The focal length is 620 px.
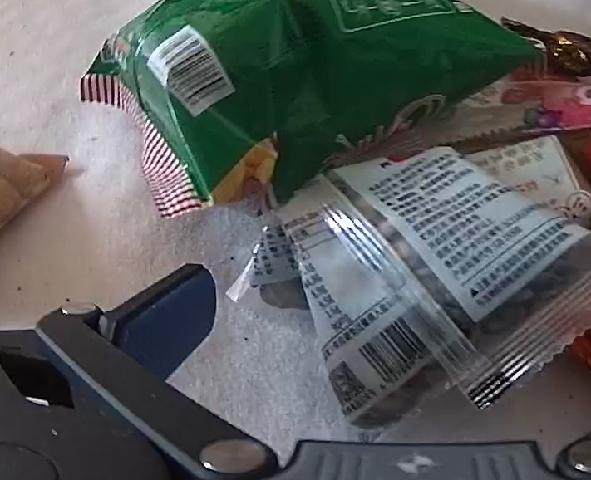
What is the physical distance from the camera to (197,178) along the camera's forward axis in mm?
167

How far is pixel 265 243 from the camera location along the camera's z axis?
0.177m

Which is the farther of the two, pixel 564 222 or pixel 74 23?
pixel 74 23

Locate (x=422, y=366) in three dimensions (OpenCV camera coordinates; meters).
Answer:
(0.028, 0.029, 0.138)

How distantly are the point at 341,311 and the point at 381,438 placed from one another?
3.9cm

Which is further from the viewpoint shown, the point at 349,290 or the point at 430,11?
the point at 430,11

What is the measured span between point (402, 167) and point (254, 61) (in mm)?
53

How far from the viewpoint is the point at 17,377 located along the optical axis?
95 millimetres

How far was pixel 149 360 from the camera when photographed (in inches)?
4.97

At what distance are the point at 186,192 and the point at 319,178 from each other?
0.125ft

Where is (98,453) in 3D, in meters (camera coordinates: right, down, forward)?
(-0.023, 0.025, 0.065)

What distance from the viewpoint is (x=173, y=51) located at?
0.172 m

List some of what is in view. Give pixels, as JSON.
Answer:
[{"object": "clear seed packet", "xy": [444, 254]}]

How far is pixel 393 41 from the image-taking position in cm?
18.1

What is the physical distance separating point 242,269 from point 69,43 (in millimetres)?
182

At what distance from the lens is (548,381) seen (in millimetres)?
166

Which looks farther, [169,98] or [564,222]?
[169,98]

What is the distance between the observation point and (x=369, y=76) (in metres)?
0.182
